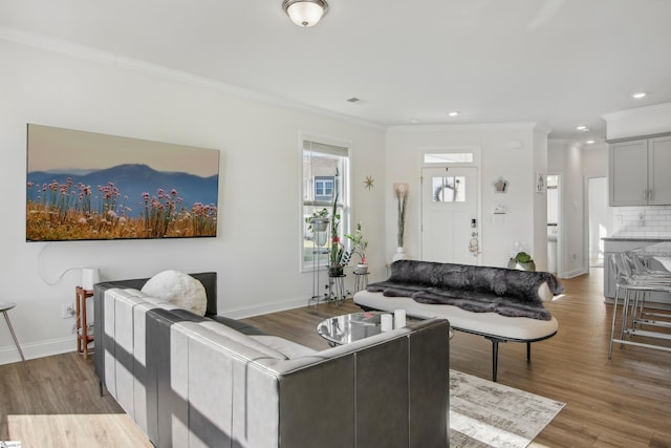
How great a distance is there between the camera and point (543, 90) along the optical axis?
486 centimetres

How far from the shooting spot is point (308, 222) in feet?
18.1

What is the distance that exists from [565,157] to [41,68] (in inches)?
331

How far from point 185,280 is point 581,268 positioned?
27.3ft

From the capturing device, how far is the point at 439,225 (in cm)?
671

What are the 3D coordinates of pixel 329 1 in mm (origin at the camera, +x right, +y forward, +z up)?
(-40, 2832, 1550)

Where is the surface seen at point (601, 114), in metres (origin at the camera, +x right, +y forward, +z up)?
(3.92, 5.99, 1.61)

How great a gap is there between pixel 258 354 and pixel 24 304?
3134 mm

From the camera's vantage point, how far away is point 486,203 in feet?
21.6

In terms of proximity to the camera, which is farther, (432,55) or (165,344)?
(432,55)

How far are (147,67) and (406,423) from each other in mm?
3954

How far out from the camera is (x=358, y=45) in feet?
11.6

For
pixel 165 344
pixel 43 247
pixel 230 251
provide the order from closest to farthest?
pixel 165 344 → pixel 43 247 → pixel 230 251

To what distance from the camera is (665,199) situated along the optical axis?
561cm

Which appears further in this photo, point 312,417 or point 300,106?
point 300,106

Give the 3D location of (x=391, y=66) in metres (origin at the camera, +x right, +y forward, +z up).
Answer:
(0.56, 4.05, 1.57)

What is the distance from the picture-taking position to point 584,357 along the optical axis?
3.48m

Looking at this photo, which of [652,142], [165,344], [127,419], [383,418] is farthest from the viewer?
[652,142]

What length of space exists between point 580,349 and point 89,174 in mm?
4642

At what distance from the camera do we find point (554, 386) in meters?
2.87

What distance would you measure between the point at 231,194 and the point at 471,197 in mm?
3931

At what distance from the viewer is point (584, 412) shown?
247 centimetres

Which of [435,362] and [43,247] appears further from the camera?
[43,247]
